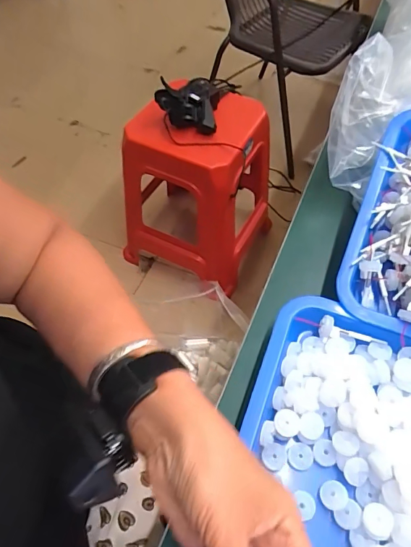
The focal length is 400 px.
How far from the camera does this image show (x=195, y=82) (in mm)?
1036

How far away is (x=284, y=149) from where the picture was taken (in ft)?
5.059

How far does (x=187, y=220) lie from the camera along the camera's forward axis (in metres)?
1.469

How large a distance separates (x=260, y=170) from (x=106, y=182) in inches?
32.88

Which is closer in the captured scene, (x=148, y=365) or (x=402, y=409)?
(x=148, y=365)

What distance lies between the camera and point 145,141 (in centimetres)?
96.9

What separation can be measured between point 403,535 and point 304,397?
0.376 ft

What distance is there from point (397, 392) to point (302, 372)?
3.21 inches

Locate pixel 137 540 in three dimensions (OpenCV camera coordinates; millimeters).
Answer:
(-66, 259, 385)

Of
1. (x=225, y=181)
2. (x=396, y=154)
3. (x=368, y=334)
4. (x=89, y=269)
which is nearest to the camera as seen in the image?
(x=89, y=269)

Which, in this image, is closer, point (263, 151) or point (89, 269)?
point (89, 269)

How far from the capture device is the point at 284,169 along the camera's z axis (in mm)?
1606

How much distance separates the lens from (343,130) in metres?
0.468

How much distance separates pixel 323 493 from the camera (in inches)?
12.23

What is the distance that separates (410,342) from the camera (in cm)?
36.2

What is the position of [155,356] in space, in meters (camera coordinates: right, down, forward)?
(-0.034, 0.057, 0.272)

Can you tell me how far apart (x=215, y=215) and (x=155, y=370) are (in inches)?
31.62

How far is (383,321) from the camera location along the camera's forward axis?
1.205ft

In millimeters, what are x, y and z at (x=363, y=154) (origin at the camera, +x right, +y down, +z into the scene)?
(185, -139, 471)

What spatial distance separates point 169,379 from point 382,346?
0.218 metres

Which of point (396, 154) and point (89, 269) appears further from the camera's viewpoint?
point (396, 154)

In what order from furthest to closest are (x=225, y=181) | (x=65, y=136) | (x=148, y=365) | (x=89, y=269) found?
(x=65, y=136) > (x=225, y=181) > (x=89, y=269) > (x=148, y=365)

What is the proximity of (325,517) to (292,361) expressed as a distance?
4.87 inches
